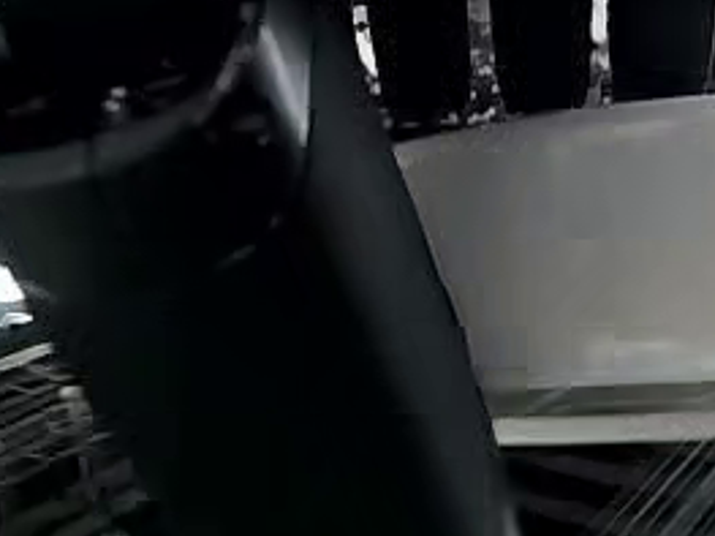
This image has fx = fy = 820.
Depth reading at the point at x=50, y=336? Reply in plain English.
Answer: Measured from the camera, the point at x=50, y=336 is 6.8 centimeters away.
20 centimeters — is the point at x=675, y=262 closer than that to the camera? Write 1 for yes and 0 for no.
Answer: 1
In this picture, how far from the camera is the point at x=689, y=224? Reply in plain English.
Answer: The distance from the camera to the point at x=689, y=224 is 9.0 centimeters.
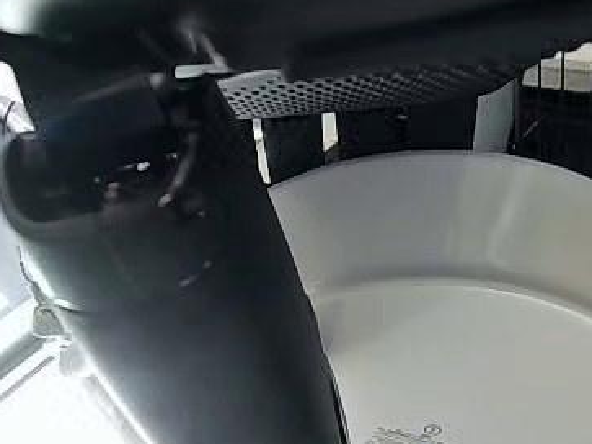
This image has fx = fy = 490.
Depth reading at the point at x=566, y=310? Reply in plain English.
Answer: Measured from the camera, the point at x=566, y=310 is 13.3 centimeters away.
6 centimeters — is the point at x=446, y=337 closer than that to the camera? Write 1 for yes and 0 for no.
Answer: 0
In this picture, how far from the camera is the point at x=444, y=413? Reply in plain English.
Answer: The distance from the camera to the point at x=444, y=413 is 16.8 centimeters.
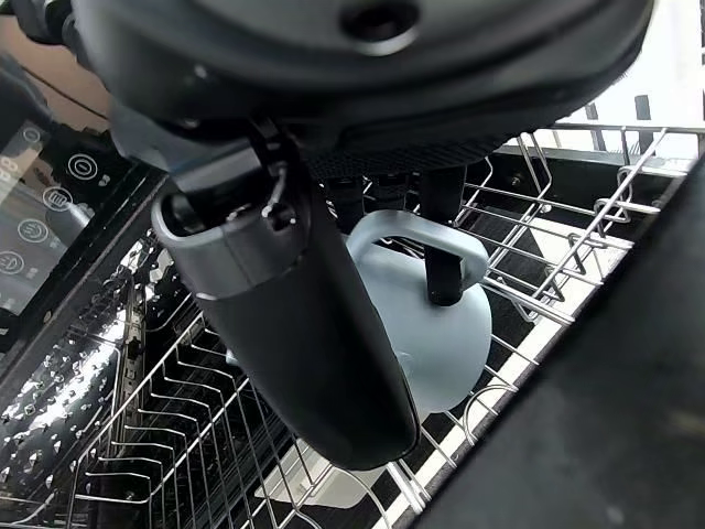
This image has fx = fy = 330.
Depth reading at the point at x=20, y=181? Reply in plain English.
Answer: Measured from the camera, the point at x=20, y=181 is 17.2 centimeters away.
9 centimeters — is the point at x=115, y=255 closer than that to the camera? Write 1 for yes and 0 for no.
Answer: 0
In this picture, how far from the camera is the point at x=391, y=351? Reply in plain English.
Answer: The distance from the camera to the point at x=391, y=351 is 8.4 centimeters.
